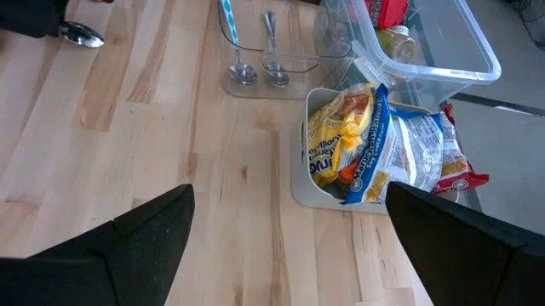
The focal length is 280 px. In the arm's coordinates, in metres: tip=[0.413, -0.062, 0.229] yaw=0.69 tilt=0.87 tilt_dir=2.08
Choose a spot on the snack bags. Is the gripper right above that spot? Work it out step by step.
Snack bags: pixel (374, 149)
Going straight down, the gripper lands at: (236, 263)
Error right in the image ~ 0.128 m
Error up in the image ~ 0.105 m
Image right, in the arm's axes = (cos(yaw), sin(yaw)) = (cos(0.69), sin(0.69)) = (0.771, 0.637)
Image up, in the arm's axes = (-sin(yaw), cos(yaw)) = (-0.637, 0.771)
Move = error right * image right + error up * image up = 0.128 * (0.771, 0.637) + 0.105 * (-0.637, 0.771) = (0.032, 0.162) m
New position = tip + move = (0.413, -0.062) + (0.032, 0.162) = (0.445, 0.100) m
Distance to move = sqrt(0.032**2 + 0.162**2) = 0.165 m
Lined up (within 0.02 m)? 0.165 >= 0.02, so no
